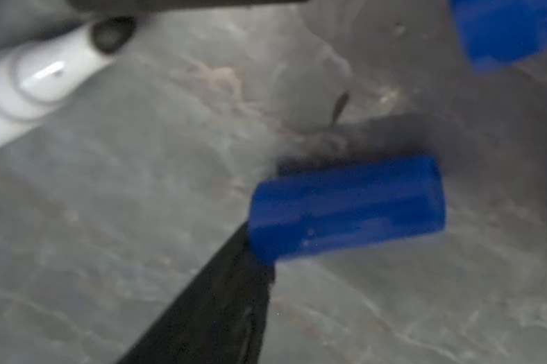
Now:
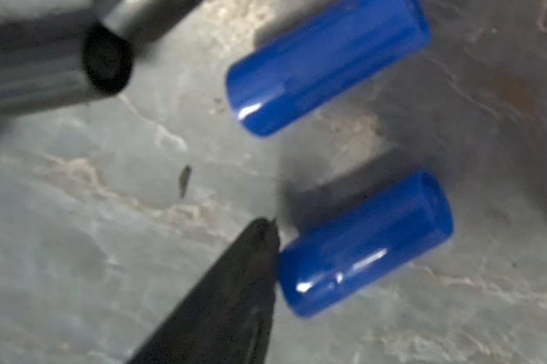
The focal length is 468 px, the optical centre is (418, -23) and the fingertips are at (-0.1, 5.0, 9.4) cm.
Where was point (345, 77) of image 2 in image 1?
out of view
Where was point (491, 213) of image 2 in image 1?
out of view
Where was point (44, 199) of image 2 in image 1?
[175, 106]
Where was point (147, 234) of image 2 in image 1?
[283, 159]
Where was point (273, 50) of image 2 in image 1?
out of view
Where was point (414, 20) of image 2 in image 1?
out of view
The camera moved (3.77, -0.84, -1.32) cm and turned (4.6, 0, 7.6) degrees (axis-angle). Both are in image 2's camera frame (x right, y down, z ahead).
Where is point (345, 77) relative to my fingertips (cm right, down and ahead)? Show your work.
Same point in image 1: out of view, so can't triangulate
Estimated depth: about 7.8 cm
Right of the camera: about -1.2 cm
Down from the camera: about 1.5 cm
From the fingertips = (right, down, depth) - fingertips = (-1.2, 1.5, 7.8) - (-0.1, 5.0, 9.4) = (-1.1, -3.5, -1.6) cm
Between the fingers? no
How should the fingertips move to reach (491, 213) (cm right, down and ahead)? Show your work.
Same point in image 1: out of view, so can't triangulate
Estimated depth: about 10.0 cm
Right of the camera: about 1.6 cm
Down from the camera: about 4.7 cm
From the fingertips = (right, down, depth) - fingertips = (1.6, 4.7, 10.0) - (-0.1, 5.0, 9.4) = (1.7, -0.3, 0.6) cm
Between the fingers? maybe
